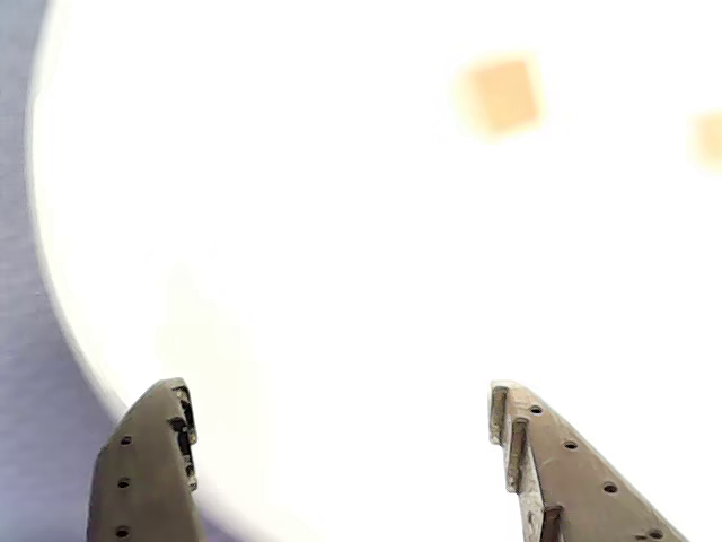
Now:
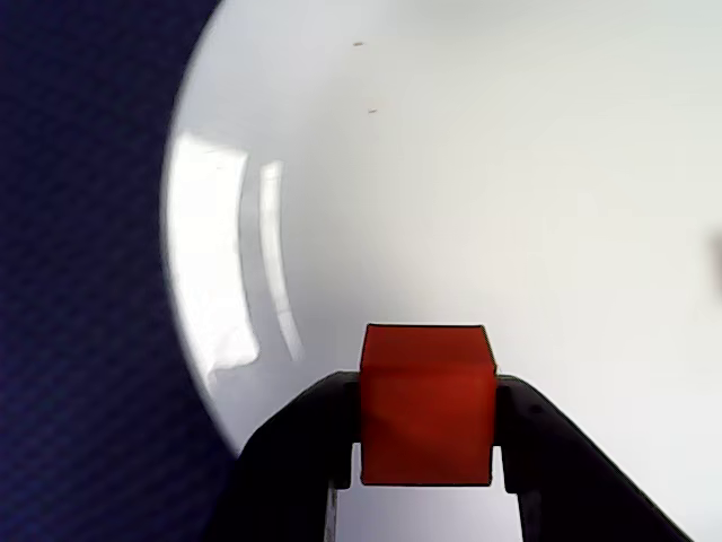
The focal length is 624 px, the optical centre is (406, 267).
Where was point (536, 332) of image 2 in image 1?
[473, 265]
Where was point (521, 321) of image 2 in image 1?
[456, 252]
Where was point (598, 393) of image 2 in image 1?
[547, 333]
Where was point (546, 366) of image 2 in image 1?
[486, 303]
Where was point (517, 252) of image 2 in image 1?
[449, 173]
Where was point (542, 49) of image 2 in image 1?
out of view
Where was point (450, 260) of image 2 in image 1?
[369, 183]
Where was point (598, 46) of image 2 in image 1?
out of view
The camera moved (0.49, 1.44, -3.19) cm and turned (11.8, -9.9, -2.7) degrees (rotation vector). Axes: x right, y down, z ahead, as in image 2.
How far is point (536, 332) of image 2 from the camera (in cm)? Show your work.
Same point in image 1: (473, 265)
Lens distortion: small
Corrected for the turn = (473, 265) rotated by (-11.8, 9.9, 2.7) degrees = (585, 404)
Disparity in y = 404 - 332 = 72 px
Pixels from centre = 404 - 267 = 137 px
Depth = (focal length * move down - pixels from centre * move ahead) / disparity = (624 * 1.44 - 137 * (-3.19)) / 72 = (898.56 - (-437.03)) / 72 = 1335.59 / 72 = 18.5 cm
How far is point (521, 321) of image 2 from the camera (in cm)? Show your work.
Same point in image 1: (456, 252)
Lens distortion: small
Corrected for the turn = (456, 252) rotated by (-11.8, 9.9, 2.7) degrees = (567, 389)
Disparity in y = 389 - 321 = 68 px
Pixels from centre = 389 - 267 = 122 px
Depth = (focal length * move down - pixels from centre * move ahead) / disparity = (624 * 1.44 - 122 * (-3.19)) / 68 = (898.56 - (-389.18)) / 68 = 1287.74 / 68 = 18.9 cm
